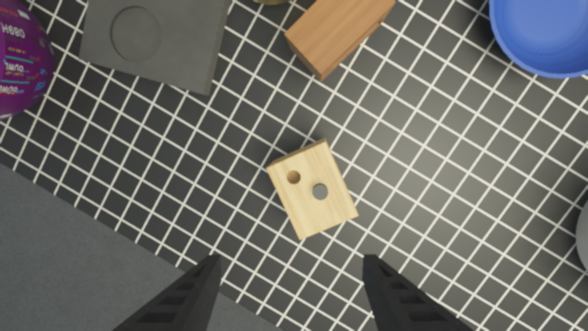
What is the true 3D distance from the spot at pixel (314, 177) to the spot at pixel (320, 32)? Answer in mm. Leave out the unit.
101

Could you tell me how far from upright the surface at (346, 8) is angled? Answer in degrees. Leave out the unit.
90

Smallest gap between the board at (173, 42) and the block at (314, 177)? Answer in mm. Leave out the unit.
79

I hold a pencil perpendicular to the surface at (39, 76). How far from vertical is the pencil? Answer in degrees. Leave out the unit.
78

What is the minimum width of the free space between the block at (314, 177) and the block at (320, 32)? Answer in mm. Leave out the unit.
47

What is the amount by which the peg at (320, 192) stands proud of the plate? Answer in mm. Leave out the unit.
7

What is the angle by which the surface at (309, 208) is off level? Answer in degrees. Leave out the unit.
0

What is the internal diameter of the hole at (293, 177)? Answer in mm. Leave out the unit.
11

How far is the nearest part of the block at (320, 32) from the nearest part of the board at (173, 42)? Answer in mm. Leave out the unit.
59

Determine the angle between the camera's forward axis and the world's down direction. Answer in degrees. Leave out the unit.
9

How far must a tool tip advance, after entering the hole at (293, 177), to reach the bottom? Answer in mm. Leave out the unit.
15

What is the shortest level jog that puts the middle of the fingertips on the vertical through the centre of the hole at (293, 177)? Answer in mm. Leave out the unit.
12

